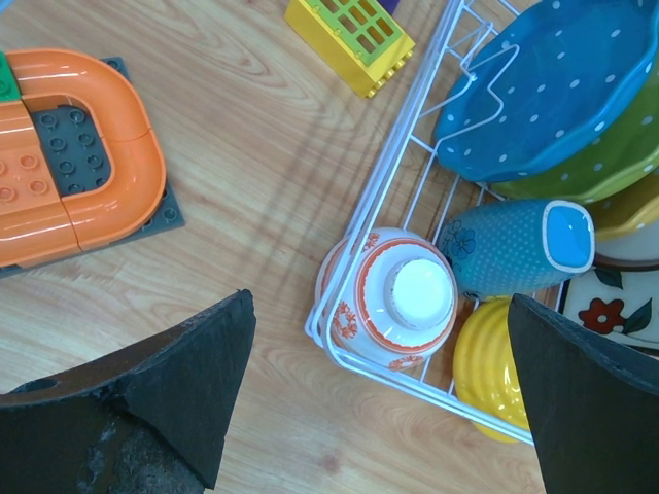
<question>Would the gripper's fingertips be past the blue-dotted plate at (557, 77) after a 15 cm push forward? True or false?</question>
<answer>False.</answer>
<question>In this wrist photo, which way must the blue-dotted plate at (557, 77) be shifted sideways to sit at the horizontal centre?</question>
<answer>left</answer>
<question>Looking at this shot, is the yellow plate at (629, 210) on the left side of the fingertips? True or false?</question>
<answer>False.</answer>
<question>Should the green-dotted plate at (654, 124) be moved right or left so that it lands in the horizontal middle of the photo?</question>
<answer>left</answer>
